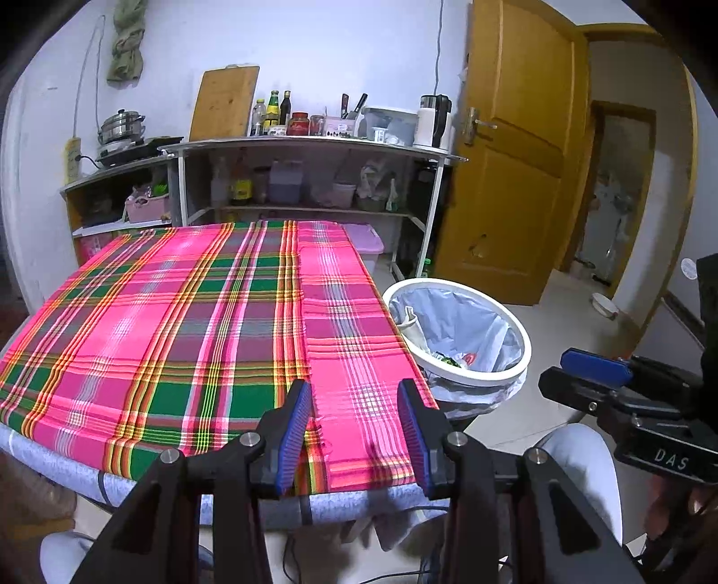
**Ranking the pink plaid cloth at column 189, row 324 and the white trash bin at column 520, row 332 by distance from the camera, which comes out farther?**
white trash bin

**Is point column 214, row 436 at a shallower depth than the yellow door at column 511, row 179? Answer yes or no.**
Yes

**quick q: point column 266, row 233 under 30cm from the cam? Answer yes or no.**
No

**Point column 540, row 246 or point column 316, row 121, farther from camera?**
point column 540, row 246

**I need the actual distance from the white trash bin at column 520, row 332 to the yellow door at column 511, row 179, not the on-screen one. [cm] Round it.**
107

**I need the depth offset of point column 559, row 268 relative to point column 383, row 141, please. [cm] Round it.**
136

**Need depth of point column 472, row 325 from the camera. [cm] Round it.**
48

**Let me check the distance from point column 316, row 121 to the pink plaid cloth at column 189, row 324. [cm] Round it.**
121

